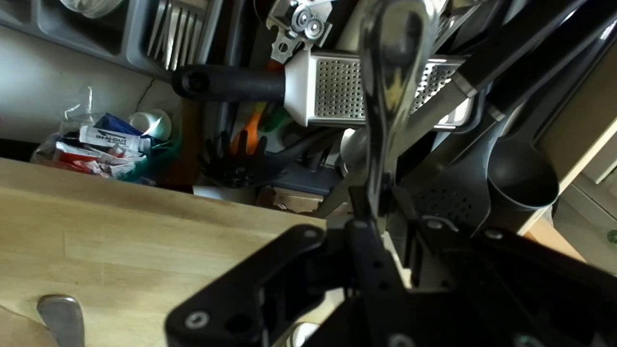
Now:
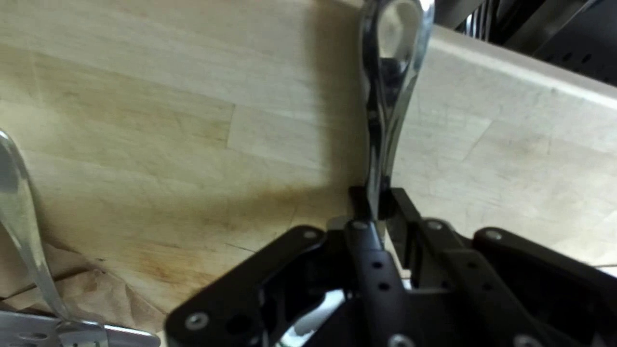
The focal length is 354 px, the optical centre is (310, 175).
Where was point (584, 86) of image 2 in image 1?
hidden
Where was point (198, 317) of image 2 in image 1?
on the gripper
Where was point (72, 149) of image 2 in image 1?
[115, 304]
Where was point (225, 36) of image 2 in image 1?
[216, 251]
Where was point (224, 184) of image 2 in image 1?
hidden
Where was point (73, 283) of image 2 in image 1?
out of view
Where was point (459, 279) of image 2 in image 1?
on the gripper
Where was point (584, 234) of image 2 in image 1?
hidden
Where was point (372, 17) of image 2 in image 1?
moved
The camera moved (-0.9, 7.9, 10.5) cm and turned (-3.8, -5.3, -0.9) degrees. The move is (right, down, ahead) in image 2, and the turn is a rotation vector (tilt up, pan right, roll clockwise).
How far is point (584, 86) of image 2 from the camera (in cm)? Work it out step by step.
Same point in image 1: hidden, so can't triangulate
Depth by eye: about 14.4 cm
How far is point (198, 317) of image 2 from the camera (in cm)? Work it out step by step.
Same point in image 1: it moves with the camera, so can't triangulate
Depth by eye: about 8.4 cm
